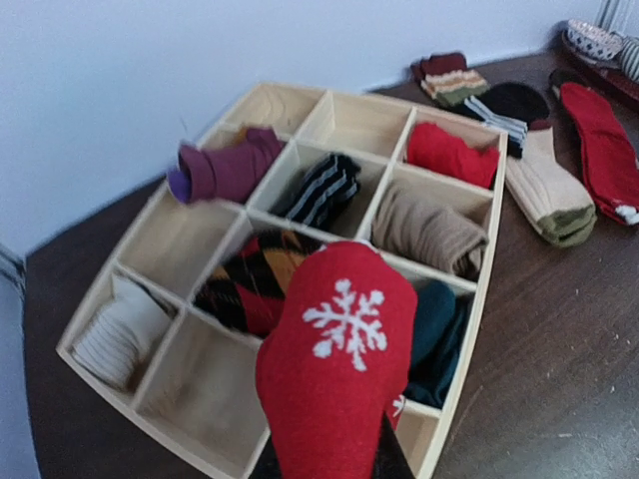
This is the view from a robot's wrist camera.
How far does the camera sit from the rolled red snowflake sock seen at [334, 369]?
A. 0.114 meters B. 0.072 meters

B

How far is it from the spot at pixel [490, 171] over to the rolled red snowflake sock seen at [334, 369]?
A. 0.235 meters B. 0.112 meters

A

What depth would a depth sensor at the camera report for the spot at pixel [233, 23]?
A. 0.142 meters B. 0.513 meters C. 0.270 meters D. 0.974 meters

C

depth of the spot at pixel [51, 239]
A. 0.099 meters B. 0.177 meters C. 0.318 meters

C

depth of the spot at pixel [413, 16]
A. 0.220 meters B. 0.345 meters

B

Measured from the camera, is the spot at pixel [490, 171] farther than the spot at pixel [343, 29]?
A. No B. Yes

A

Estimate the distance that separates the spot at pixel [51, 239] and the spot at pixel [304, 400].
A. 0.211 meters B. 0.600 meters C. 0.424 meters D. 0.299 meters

C

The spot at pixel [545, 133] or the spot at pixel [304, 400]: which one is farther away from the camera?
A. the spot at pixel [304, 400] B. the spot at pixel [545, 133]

B

